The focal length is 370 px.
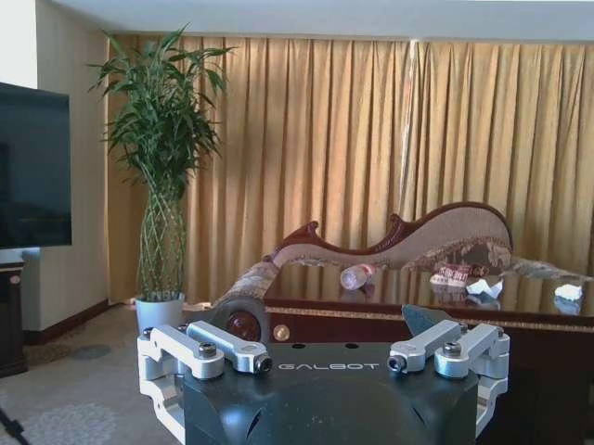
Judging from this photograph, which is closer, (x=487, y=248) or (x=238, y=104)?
(x=487, y=248)

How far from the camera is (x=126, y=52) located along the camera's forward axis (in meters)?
2.958

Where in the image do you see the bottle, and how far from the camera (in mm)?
[357, 274], 1070 mm

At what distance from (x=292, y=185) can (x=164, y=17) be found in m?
1.542

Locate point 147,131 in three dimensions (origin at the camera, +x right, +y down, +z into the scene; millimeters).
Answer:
(-951, -607, 2290)

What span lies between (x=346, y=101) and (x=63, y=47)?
2.107 meters

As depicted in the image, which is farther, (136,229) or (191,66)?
(136,229)

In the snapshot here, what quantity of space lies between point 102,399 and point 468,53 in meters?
3.503

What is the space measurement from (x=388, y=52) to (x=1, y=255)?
3064mm

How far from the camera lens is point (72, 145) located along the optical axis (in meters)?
2.697

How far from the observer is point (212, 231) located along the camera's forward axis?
3132 millimetres

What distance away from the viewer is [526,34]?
8.604 feet

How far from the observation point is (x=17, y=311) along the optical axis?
2061mm

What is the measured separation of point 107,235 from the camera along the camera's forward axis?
124.14 inches

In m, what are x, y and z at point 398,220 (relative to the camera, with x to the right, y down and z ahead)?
(0.698, -0.051, 2.548)

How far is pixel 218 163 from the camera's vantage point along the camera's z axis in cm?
310.1

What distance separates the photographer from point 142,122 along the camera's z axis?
227.9 cm

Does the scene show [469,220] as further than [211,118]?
No
